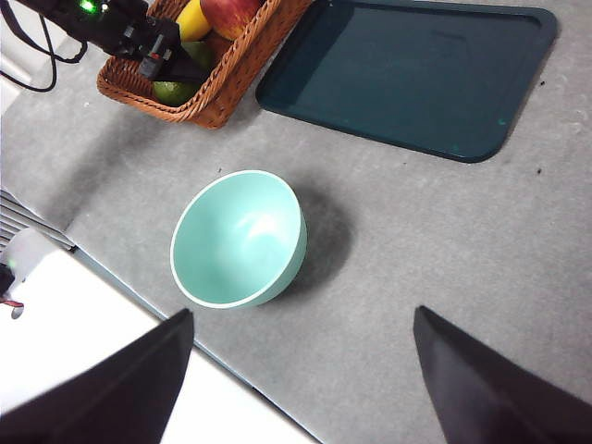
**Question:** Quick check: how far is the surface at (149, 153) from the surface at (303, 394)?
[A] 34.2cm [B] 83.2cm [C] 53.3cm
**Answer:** [A]

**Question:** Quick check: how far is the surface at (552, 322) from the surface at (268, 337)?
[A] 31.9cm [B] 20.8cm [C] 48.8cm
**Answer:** [B]

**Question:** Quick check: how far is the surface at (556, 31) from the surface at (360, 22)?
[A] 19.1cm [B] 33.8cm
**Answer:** [A]

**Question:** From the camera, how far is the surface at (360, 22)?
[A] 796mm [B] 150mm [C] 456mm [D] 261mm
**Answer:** [C]

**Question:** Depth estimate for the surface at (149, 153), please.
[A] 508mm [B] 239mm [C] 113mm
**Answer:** [A]

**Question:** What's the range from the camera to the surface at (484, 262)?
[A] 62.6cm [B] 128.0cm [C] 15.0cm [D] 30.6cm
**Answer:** [D]

